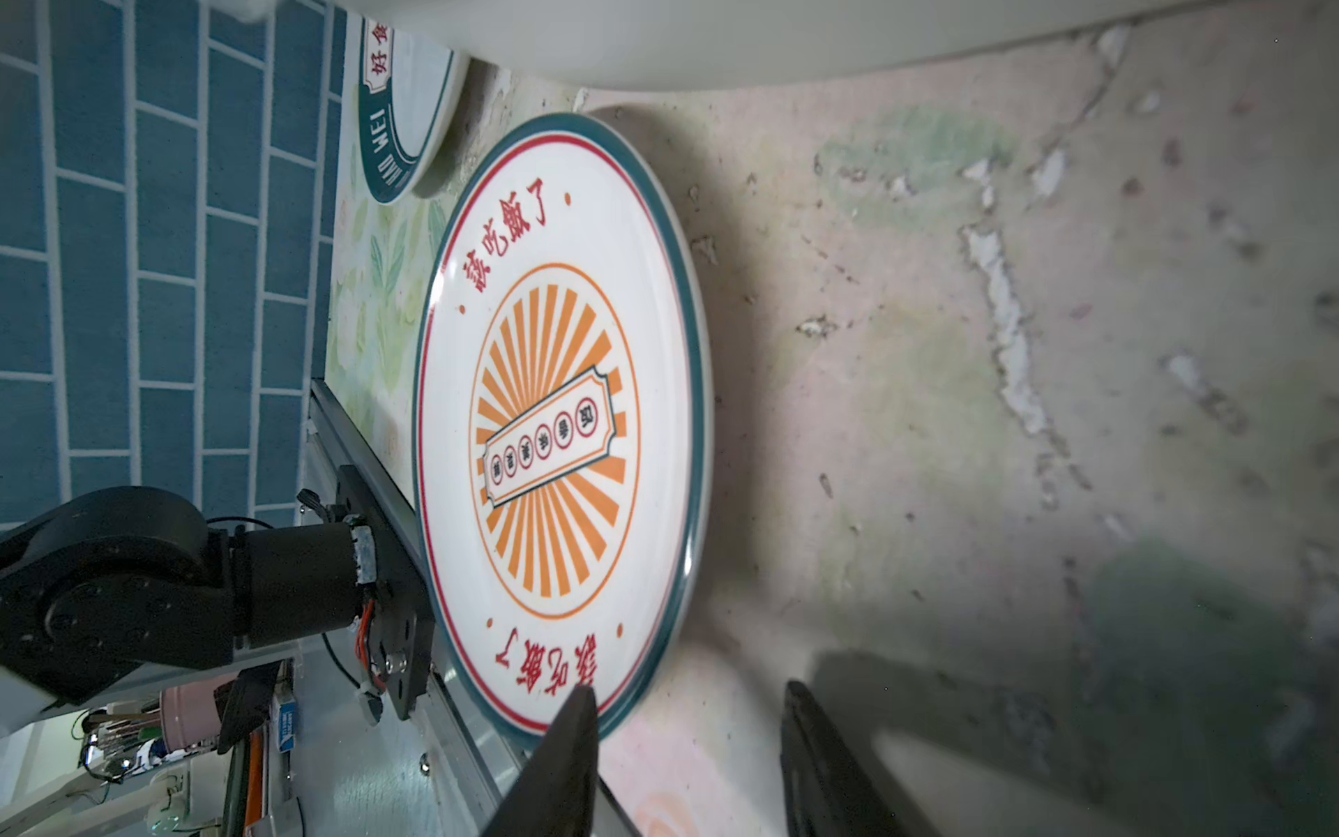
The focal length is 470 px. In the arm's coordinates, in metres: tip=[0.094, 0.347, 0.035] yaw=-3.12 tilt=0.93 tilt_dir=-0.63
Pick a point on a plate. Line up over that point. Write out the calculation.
Plate: pixel (565, 358)
Going straight down, the gripper lands at: (742, 672)
Error right in the image ≈ -0.061 m
Error up in the image ≈ 0.075 m
Image right, in the arm's axes = (cos(yaw), sin(yaw)) = (cos(-3.12), sin(-3.12)) = (-1.000, -0.022)
Image up, in the arm's axes = (-sin(yaw), cos(yaw)) = (0.022, -1.000)
Move = error right × image right + error up × image up = -0.061 × (-1.000, -0.022) + 0.075 × (0.022, -1.000) = (0.063, -0.074) m
Target = tip + move = (0.094, 0.347) + (0.063, -0.074) = (0.157, 0.273) m
Length of the move = √(0.063² + (-0.074)²) = 0.097 m
Lined up already (within 0.02 m)? 0.097 ≥ 0.02, so no
